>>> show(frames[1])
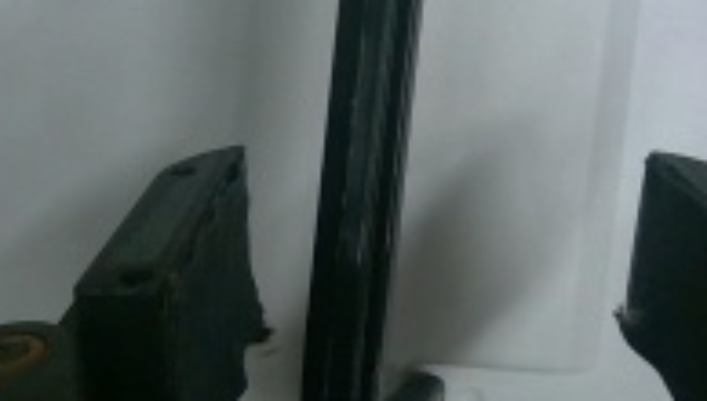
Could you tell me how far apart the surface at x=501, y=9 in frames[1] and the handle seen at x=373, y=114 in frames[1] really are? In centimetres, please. Approximately 5.7 cm.
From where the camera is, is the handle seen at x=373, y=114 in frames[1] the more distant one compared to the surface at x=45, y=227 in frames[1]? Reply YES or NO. NO
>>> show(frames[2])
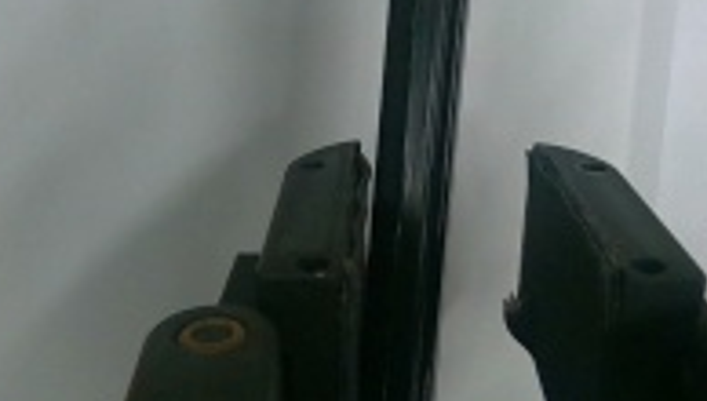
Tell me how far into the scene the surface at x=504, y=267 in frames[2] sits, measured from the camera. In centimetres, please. Looks like 13.6 cm.
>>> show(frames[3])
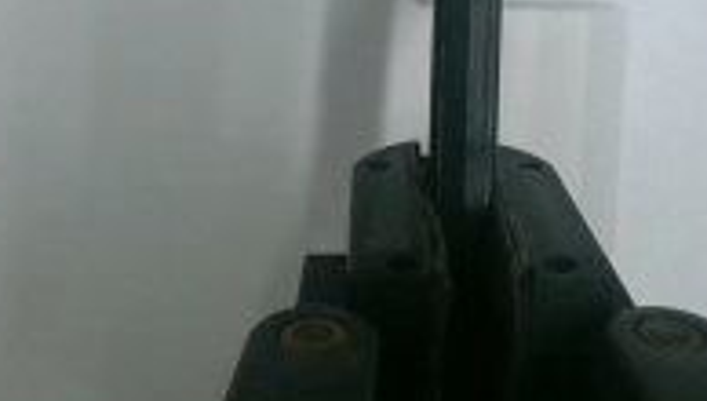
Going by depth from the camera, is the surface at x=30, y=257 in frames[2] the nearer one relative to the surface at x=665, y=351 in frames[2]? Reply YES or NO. NO
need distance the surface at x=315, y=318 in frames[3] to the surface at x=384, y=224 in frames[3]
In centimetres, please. approx 1.6 cm
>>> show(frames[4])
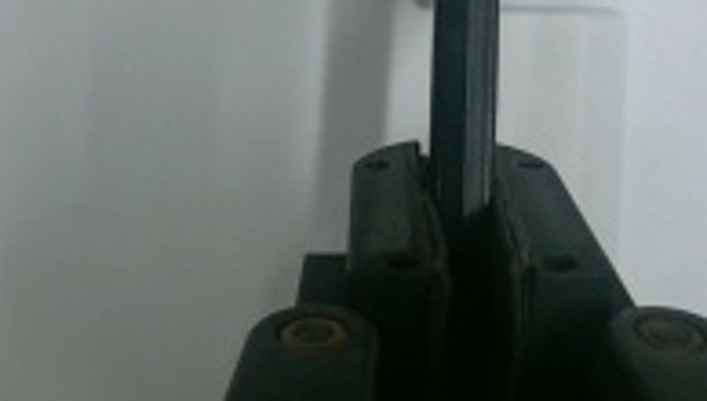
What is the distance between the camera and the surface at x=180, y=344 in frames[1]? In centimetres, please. Approximately 7.5 cm.
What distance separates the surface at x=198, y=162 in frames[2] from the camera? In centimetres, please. I'd say 15.2 cm.
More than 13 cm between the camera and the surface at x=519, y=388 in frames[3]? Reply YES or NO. NO
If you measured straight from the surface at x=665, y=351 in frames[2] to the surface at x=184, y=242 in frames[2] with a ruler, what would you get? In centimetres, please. Estimated: 10.0 cm.
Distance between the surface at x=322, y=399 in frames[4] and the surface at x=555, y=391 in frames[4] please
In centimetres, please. They're about 2.6 cm apart.
